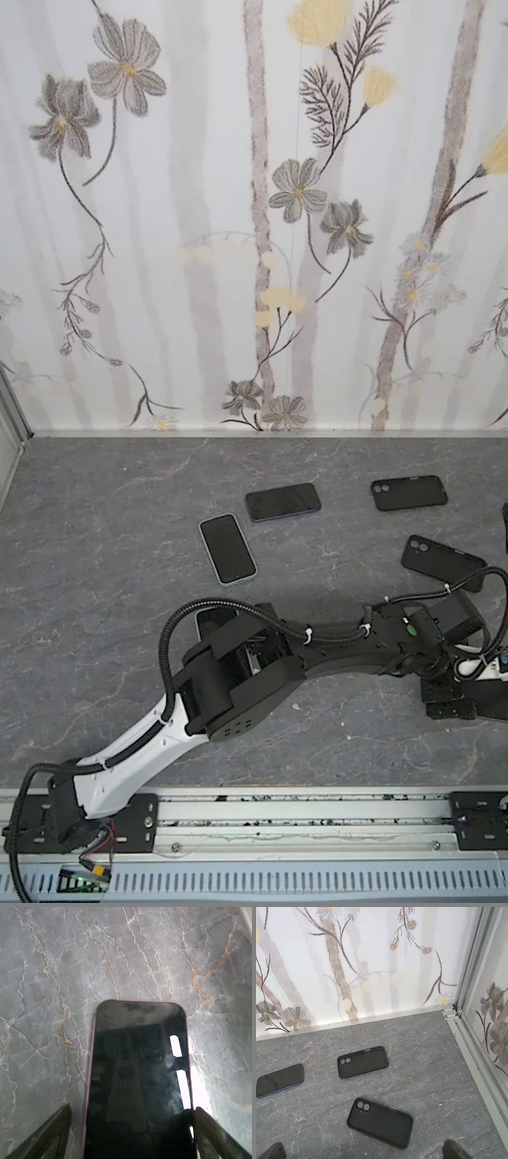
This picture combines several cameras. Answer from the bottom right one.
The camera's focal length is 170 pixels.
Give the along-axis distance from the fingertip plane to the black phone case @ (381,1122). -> 9.3 inches
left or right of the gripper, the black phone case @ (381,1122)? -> right
